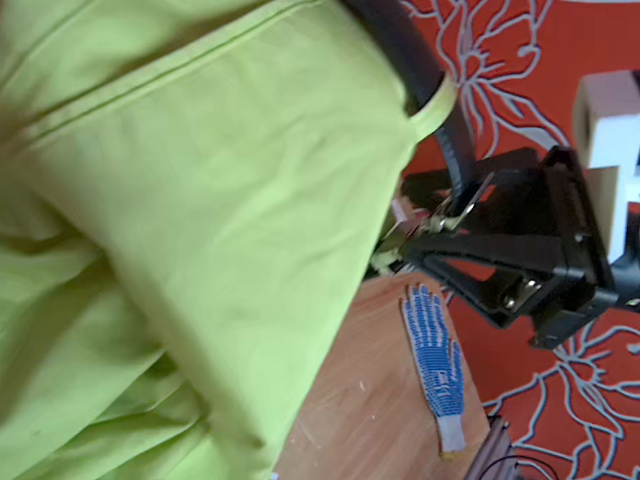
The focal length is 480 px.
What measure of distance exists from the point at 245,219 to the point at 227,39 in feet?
0.20

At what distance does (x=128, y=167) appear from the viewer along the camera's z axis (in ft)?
0.49

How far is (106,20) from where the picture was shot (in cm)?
15.3

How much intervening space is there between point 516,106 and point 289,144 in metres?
0.67

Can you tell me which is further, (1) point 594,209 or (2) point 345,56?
(1) point 594,209

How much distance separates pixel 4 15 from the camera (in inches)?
5.50

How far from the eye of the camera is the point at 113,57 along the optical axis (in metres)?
0.15

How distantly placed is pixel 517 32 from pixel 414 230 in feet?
1.98

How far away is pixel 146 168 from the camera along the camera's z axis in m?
0.15

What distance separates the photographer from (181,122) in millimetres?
156

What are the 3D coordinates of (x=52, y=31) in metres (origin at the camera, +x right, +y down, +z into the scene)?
(-0.078, -0.058, 0.144)

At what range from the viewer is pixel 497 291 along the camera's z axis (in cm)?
27.3

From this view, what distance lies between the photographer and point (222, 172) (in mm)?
163

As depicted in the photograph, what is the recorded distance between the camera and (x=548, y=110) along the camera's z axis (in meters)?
0.72

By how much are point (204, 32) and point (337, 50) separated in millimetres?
55

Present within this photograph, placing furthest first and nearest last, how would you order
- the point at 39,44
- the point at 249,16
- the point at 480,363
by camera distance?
the point at 480,363 > the point at 249,16 > the point at 39,44

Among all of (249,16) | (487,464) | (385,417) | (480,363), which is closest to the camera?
(249,16)

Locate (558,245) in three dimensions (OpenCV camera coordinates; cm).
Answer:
(12.7, 0.2, 25.2)

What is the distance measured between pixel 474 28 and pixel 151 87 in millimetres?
739

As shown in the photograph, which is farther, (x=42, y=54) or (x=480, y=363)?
(x=480, y=363)

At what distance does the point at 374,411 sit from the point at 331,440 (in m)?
0.08

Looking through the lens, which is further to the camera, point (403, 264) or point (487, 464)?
point (487, 464)

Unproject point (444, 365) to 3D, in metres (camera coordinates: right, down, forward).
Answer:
(0.180, 0.168, 0.689)
